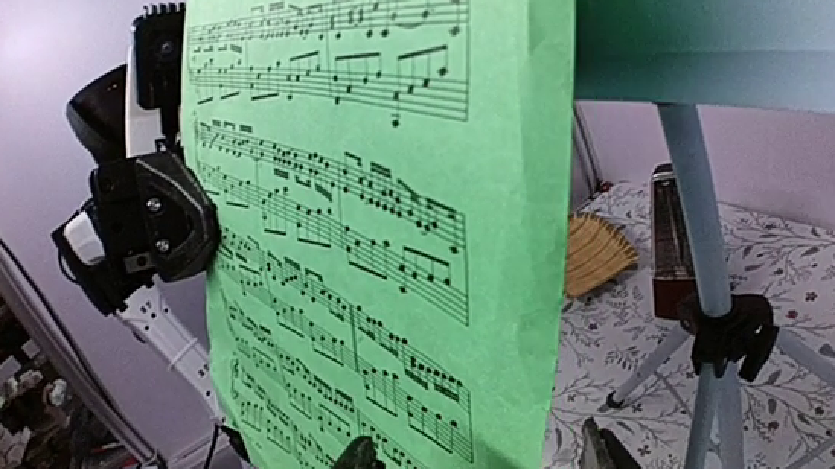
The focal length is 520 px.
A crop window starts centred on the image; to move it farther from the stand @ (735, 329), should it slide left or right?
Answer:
left
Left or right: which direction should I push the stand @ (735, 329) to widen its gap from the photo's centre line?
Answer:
right
